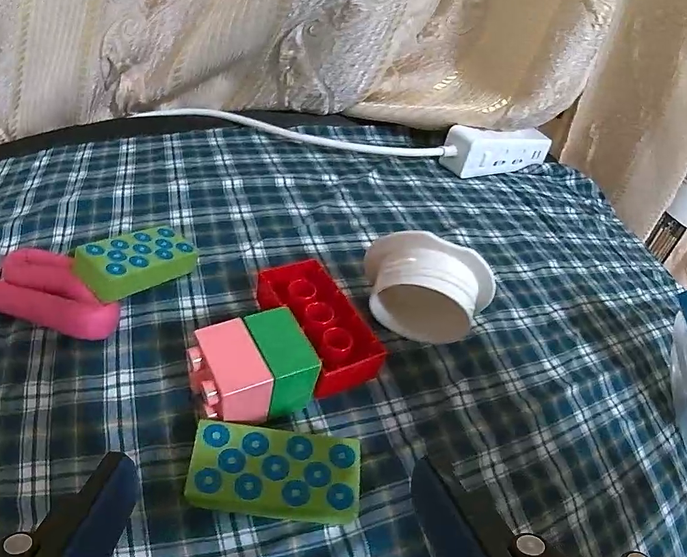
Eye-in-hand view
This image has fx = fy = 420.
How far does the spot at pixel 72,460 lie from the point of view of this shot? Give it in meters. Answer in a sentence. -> The depth is 0.124 m.
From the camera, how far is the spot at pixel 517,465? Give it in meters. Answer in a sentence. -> The depth is 0.171 m.
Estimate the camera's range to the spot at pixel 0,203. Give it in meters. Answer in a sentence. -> That's 0.229 m.
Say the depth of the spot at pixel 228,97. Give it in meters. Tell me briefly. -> About 0.370 m.
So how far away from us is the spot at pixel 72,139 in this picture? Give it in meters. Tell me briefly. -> Maybe 0.310 m.
